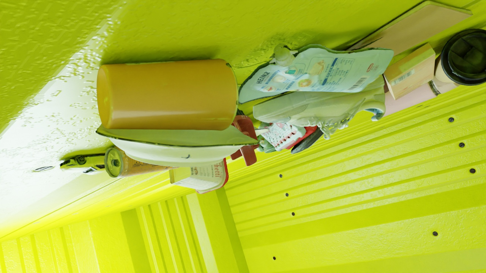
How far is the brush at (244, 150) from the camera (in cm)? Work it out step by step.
Opposite edges: (247, 116), (246, 165)
True span across the line of sight ≈ 9.0 cm
Apparent span = √((247 − 246)² + (165 − 116)²) = 49 px
Focal length ≈ 350 px
Distance from the camera = focal length × true span / apparent span = 350 × 9.0 / 49 = 64.3 cm
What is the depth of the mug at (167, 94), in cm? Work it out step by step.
Opposite edges: (97, 94), (238, 94)
True span across the line of sight ≈ 14.1 cm
Apparent span = 238 − 97 = 141 px
Distance from the camera = focal length × true span / apparent span = 350 × 14.1 / 141 = 35.0 cm
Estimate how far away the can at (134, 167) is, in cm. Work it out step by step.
Opposite edges: (108, 148), (168, 169)
True span across the line of sight ≈ 12.1 cm
Apparent span = √((168 − 108)² + (169 − 148)²) = 64 px
Distance from the camera = focal length × true span / apparent span = 350 × 12.1 / 64 = 66.2 cm
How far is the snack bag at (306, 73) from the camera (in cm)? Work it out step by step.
Opposite edges: (248, 76), (390, 61)
True span across the line of sight ≈ 18.2 cm
Apparent span = √((390 − 248)² + (76 − 61)²) = 143 px
Distance from the camera = focal length × true span / apparent span = 350 × 18.2 / 143 = 44.5 cm
